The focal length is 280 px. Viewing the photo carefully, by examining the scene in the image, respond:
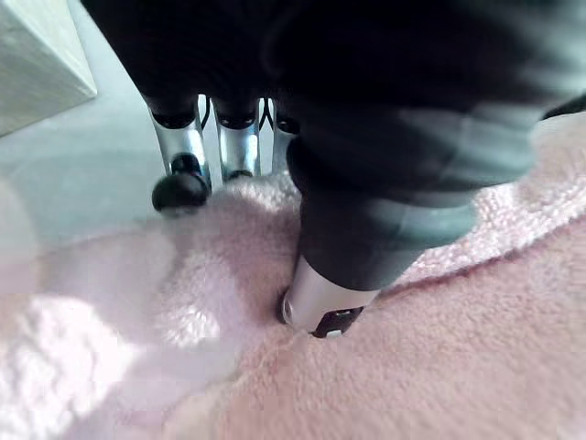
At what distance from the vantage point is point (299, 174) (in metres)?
0.07

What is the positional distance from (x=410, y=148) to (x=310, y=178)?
2.3cm

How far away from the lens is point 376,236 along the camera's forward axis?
2.62 inches

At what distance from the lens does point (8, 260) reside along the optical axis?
13.2cm

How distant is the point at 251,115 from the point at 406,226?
8.0cm

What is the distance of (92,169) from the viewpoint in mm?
137

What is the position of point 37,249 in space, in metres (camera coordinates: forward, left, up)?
(0.131, 0.125, -0.011)

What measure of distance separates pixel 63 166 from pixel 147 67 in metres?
0.10

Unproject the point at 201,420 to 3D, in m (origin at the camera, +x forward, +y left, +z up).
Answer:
(0.125, 0.045, -0.088)

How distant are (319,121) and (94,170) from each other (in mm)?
133

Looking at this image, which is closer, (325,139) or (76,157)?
(325,139)

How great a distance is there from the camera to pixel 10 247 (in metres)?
0.13

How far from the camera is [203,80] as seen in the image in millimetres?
77

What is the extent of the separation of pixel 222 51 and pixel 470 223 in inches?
2.99

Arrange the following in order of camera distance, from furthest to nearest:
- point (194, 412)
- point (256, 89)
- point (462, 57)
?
point (194, 412) > point (256, 89) > point (462, 57)

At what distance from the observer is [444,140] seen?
51mm

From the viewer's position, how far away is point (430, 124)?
0.05m

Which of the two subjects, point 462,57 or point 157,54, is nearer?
point 462,57

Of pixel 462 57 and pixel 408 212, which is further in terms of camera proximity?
pixel 408 212

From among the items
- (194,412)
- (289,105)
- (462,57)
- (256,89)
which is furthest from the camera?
(194,412)

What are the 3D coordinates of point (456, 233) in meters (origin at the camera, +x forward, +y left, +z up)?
(0.073, -0.041, -0.002)

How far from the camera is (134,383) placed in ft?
0.44
